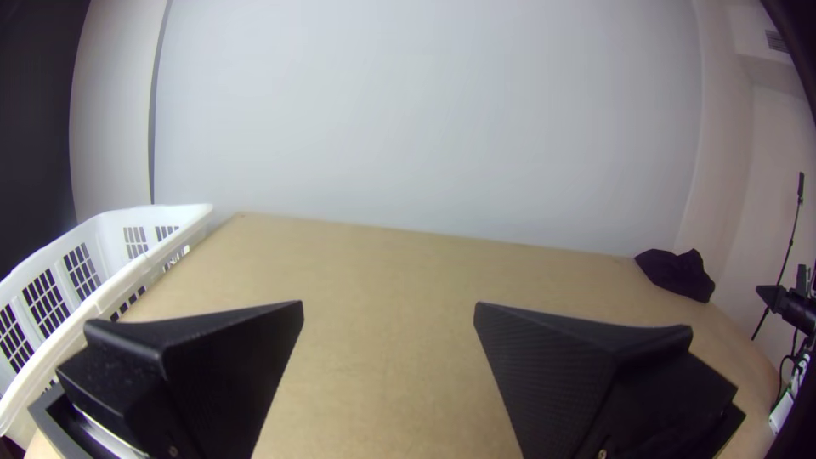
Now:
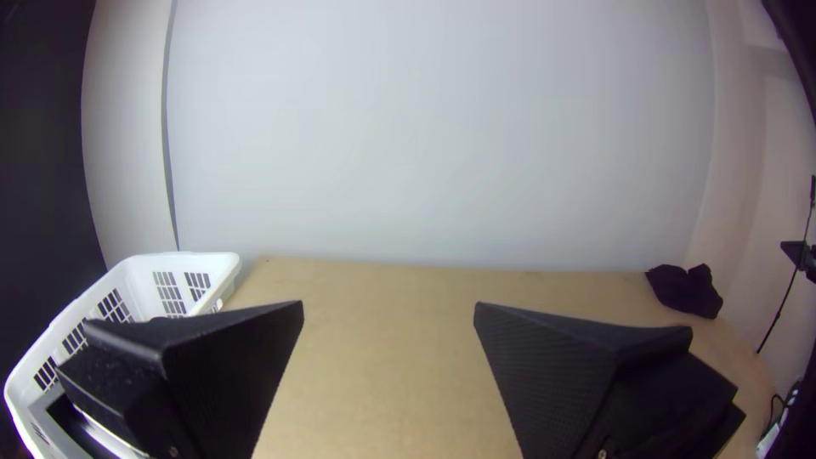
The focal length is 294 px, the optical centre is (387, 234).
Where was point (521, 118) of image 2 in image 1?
[514, 94]
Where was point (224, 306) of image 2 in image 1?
[191, 252]
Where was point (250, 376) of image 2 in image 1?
on the gripper
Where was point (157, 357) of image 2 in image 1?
on the gripper
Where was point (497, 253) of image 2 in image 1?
[484, 230]
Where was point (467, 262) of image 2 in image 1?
[453, 237]
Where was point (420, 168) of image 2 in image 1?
[409, 134]
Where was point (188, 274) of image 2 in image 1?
[158, 228]
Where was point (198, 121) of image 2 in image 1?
[189, 78]
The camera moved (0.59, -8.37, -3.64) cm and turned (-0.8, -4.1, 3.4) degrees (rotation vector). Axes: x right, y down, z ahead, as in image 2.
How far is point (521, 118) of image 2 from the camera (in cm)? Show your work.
Match in image 1: (514, 94)
Lens distortion: too large to triangulate
Depth by eye ≈ 58.8 cm
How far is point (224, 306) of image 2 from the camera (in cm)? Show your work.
Match in image 1: (191, 252)
Lens distortion: too large to triangulate
Depth by eye ≈ 43.5 cm
